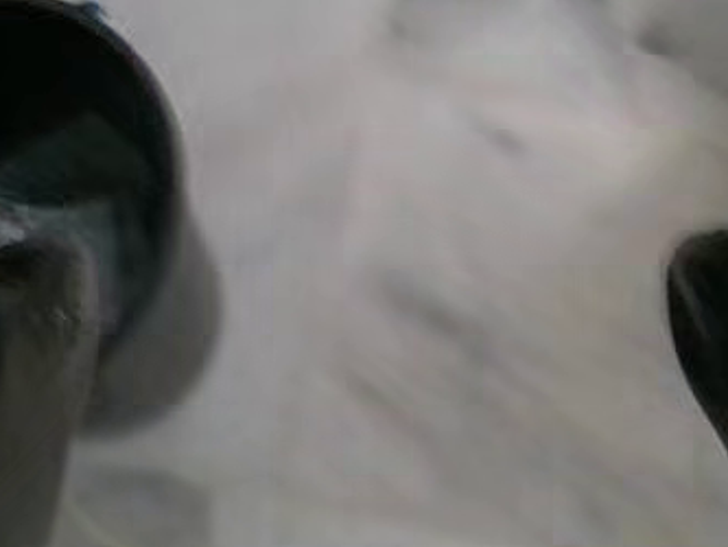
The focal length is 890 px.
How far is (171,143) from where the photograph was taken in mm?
502

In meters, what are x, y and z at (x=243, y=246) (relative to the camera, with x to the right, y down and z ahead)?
(-0.107, -0.024, 0.778)

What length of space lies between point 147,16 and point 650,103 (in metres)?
0.477

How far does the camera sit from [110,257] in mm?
635

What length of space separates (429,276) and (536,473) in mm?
178

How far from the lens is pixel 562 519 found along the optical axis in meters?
0.705

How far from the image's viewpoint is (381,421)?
72.8 cm

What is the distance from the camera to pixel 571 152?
81.7cm

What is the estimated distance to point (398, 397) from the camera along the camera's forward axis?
0.733 metres

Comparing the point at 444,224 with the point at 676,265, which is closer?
the point at 676,265

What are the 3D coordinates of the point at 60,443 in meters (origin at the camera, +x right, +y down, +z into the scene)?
(-0.031, 0.017, 0.089)

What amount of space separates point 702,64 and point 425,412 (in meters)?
0.419

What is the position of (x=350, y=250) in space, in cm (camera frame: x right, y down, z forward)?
(-1.4, -2.0, 77.6)

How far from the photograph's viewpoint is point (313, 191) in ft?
2.607

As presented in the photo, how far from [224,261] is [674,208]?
39.8cm

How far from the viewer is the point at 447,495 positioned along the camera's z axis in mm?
711

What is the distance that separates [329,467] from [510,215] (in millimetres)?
266

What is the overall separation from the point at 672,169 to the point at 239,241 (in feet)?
1.285

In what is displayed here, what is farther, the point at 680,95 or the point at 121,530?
the point at 680,95

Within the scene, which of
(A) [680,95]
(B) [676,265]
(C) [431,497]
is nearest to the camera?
(B) [676,265]

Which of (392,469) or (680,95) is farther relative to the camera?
(680,95)

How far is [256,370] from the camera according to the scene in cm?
74.1

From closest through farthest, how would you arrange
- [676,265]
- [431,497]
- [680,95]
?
[676,265] → [431,497] → [680,95]
